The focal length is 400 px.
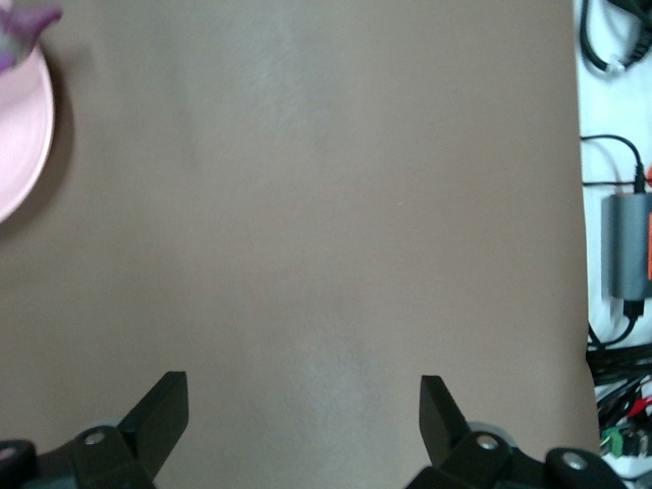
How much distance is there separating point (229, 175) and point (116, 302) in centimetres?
13.5

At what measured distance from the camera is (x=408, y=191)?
32.5 centimetres

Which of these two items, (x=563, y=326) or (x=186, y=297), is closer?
(x=186, y=297)

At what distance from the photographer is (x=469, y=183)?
329 mm

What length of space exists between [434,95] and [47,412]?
405mm

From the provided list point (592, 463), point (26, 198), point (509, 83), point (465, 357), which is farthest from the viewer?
point (465, 357)

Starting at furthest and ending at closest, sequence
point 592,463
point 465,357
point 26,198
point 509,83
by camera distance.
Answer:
point 465,357, point 509,83, point 26,198, point 592,463

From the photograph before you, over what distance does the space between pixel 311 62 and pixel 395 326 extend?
22.5 cm

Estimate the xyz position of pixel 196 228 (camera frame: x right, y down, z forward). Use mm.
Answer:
(-105, -16, 311)

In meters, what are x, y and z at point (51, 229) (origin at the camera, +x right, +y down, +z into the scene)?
(-0.211, -0.015, 0.298)

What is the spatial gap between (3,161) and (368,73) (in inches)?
10.80

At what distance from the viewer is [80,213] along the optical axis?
0.30m

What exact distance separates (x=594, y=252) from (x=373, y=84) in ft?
0.82

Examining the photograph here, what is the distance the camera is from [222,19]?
292 millimetres

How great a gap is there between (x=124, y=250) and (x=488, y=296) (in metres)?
0.30

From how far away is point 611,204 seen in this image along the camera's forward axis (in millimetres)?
345

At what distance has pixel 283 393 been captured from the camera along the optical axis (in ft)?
1.11

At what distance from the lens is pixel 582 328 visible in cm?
35.9

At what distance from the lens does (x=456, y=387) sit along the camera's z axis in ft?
1.16

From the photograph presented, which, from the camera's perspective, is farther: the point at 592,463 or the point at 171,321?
the point at 171,321

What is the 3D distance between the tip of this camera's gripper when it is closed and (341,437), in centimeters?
21.4

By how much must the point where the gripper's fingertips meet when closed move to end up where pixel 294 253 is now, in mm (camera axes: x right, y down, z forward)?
(-18, -59, 158)

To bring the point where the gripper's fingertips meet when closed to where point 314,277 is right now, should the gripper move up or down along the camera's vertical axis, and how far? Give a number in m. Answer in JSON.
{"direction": "up", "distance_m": 0.039}

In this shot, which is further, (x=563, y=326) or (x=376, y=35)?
(x=563, y=326)

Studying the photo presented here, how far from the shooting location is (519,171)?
13.07 inches

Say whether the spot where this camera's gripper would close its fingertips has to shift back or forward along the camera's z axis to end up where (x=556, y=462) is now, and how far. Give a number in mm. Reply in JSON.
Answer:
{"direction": "back", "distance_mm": 69}

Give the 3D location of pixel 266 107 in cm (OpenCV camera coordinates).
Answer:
(-4.8, -10.9, 30.4)
